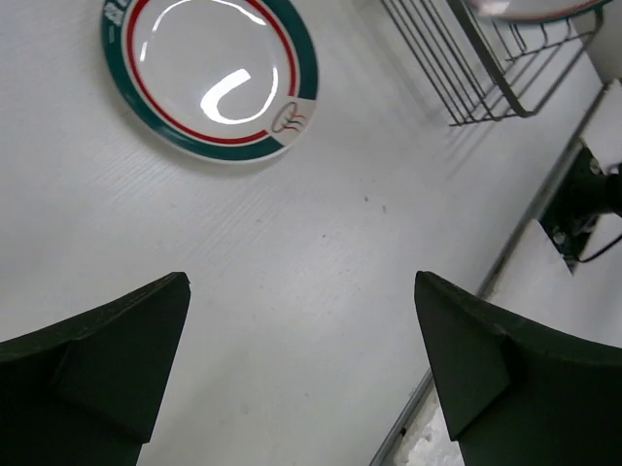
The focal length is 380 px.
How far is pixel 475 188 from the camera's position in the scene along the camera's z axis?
51.9 cm

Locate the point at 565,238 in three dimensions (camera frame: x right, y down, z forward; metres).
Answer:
(0.403, 0.000, 0.604)

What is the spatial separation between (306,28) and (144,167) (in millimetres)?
214

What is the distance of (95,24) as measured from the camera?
1.026 ft

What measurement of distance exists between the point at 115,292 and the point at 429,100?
422mm

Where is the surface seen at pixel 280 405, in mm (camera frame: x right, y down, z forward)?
(-33, 163, 369)

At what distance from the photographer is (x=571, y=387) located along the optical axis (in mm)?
59

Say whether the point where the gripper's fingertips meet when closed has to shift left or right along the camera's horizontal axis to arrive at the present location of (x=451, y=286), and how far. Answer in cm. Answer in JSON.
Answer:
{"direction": "right", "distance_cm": 5.0}

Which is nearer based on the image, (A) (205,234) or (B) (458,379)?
(B) (458,379)

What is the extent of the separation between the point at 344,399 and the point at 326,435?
0.040 metres

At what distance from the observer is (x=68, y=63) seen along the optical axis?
302 mm

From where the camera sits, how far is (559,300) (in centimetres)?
58.8

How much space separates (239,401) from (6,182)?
260 millimetres

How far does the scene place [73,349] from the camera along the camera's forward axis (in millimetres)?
80

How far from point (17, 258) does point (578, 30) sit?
0.870 meters

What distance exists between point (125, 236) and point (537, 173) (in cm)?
58.7

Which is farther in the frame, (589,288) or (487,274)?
(589,288)

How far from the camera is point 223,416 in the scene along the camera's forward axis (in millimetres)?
342

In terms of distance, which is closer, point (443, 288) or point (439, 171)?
point (443, 288)

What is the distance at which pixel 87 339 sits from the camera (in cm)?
8.5

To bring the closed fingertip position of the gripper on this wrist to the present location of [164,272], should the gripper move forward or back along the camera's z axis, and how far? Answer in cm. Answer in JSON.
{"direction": "forward", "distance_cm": 17.6}

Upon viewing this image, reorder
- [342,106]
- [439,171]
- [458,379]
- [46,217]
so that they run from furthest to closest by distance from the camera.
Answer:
[439,171], [342,106], [46,217], [458,379]

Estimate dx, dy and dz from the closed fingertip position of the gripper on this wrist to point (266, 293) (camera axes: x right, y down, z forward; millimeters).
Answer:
(-40, 37, 218)

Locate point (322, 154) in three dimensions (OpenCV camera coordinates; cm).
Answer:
(0.9, -8.9, 40.7)

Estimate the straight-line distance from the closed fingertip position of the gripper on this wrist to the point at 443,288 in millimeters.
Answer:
56

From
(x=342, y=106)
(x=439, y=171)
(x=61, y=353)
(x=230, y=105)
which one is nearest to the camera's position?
(x=61, y=353)

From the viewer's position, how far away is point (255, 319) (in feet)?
1.183
